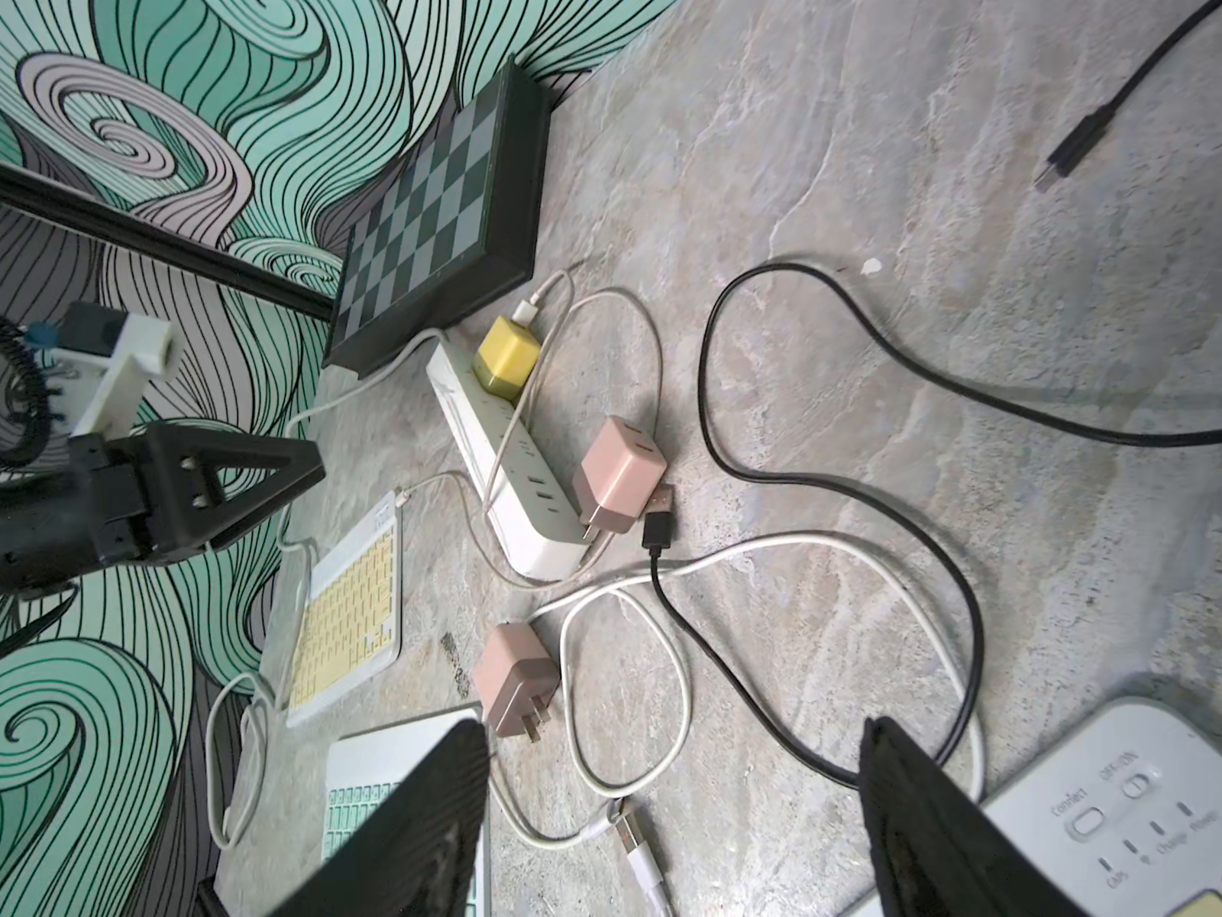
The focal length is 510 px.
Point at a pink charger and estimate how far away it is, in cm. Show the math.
Pixel: (621, 469)
Opposite edges: (588, 525), (643, 432)
Size in pixels = sqrt((643 - 588)^2 + (525 - 432)^2) = 108 px
True size ≈ 5.3 cm
Distance = focal length * true size / size in pixels = 510 * 5.3 / 108 = 25.0 cm
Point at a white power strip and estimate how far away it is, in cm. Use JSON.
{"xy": [539, 529], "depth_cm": 27.2}
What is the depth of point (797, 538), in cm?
21.9
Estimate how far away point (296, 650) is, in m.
0.58
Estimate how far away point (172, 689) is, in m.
0.64
